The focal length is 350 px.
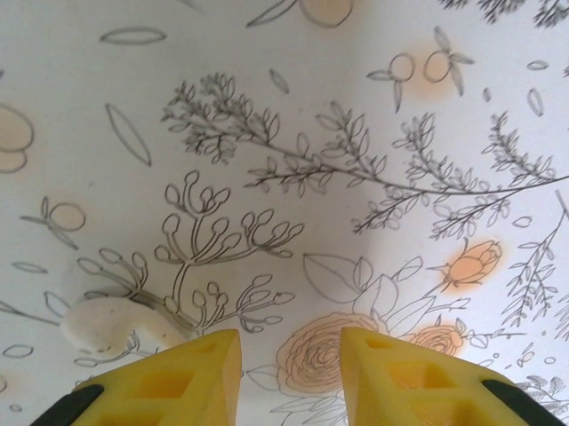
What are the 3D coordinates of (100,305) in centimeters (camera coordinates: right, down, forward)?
(-4.7, 2.3, 8.6)

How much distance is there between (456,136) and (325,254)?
0.152 feet

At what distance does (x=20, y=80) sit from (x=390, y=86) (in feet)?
0.241

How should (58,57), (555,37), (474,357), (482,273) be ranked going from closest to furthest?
(58,57), (555,37), (482,273), (474,357)

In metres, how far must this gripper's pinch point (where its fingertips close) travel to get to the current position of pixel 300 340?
0.018

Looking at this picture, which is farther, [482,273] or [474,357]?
[474,357]

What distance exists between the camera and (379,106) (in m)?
0.080

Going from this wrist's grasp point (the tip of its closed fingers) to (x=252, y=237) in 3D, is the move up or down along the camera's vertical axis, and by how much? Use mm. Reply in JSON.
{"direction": "up", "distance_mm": 29}

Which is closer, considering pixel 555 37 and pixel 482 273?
pixel 555 37

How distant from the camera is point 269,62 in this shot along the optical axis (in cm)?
7.0

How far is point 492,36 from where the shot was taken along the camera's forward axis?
7.9 centimetres

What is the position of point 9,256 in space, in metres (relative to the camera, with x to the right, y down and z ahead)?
(-0.061, 0.010, 0.075)

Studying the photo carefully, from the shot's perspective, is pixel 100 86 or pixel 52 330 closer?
pixel 100 86

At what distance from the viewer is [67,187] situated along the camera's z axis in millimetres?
72

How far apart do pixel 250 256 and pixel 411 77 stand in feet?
0.191

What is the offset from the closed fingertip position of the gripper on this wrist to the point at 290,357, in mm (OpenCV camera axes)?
(0, 12, 20)

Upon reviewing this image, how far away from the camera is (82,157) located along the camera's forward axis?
0.070 m

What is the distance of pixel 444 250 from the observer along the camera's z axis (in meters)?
0.107

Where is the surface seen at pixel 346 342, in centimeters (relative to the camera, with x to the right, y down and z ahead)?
(1.5, 3.2, 8.5)

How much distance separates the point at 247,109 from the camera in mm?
73

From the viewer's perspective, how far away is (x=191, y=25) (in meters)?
0.064

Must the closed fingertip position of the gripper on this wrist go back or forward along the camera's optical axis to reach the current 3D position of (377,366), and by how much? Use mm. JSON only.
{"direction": "back", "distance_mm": 24}

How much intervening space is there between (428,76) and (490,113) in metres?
0.022

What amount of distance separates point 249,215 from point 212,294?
25 millimetres

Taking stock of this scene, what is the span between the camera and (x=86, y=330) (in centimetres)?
8.9

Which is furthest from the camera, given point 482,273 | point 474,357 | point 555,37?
point 474,357
